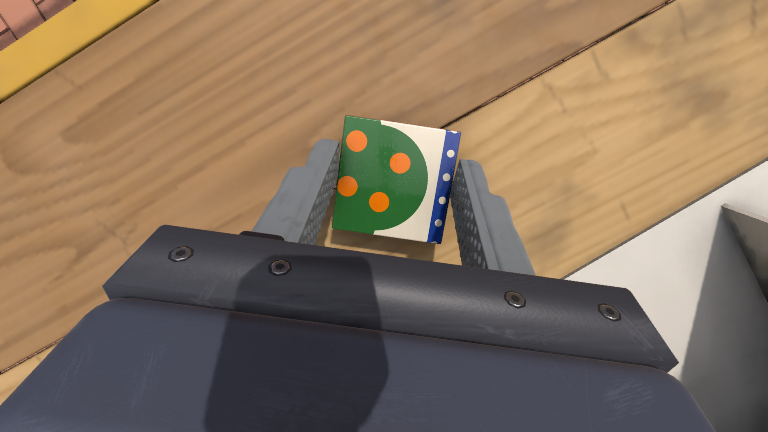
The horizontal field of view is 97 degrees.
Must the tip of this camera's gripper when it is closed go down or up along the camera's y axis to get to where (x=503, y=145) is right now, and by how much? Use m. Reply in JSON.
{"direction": "up", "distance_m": 0.019}

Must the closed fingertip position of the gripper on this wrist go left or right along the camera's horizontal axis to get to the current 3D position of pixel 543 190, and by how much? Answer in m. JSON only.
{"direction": "right", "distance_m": 0.091}

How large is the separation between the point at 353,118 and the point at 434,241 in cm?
7.0

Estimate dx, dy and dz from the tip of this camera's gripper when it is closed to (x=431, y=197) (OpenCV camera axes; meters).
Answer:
(0.017, 0.014, 0.002)

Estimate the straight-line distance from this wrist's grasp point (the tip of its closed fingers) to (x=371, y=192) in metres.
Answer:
0.02

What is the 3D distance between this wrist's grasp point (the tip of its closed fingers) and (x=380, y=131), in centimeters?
1.9

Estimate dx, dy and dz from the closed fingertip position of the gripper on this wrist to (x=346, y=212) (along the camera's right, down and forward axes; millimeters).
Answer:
(-24, 21, 3)

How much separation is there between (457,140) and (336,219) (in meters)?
0.07

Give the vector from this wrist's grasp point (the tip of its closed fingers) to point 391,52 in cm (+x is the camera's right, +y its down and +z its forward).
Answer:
(-0.2, -7.1, 3.2)

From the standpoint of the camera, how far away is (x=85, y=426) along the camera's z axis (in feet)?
0.15

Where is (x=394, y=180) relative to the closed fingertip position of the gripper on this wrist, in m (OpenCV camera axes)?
(-0.001, 0.006, 0.000)

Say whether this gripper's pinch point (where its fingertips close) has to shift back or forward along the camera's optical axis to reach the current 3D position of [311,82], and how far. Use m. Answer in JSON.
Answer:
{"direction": "forward", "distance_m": 0.035}

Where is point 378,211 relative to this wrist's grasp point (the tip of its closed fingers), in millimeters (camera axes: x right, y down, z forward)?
(-9, 21, 3)

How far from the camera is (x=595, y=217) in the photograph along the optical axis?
0.692ft

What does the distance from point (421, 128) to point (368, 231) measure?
0.06 meters

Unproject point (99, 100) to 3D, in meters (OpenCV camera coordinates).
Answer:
(-0.167, -0.068, 0.200)

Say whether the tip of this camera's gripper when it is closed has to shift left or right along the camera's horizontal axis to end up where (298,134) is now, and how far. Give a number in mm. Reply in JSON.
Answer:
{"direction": "left", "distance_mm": 57}

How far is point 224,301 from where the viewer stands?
6.3 centimetres

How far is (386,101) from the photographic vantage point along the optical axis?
0.654ft

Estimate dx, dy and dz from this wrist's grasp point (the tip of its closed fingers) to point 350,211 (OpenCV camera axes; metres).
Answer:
(-0.022, 0.021, 0.003)
